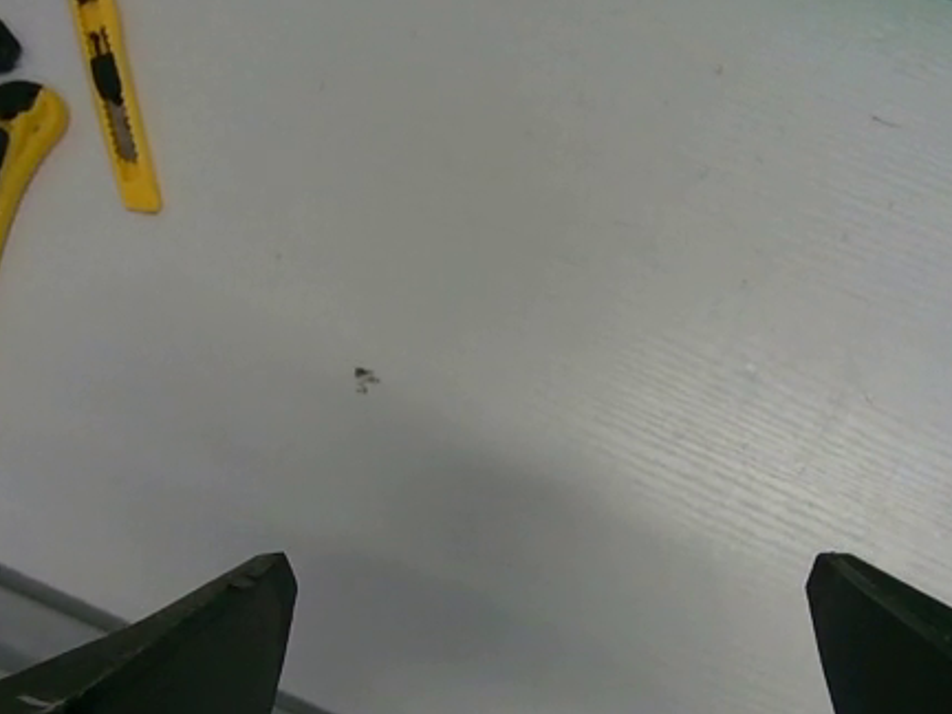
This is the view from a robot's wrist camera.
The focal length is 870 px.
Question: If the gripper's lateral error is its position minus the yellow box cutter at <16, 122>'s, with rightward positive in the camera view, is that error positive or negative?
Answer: Positive.

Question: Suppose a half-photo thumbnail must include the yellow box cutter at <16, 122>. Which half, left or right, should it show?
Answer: Left.

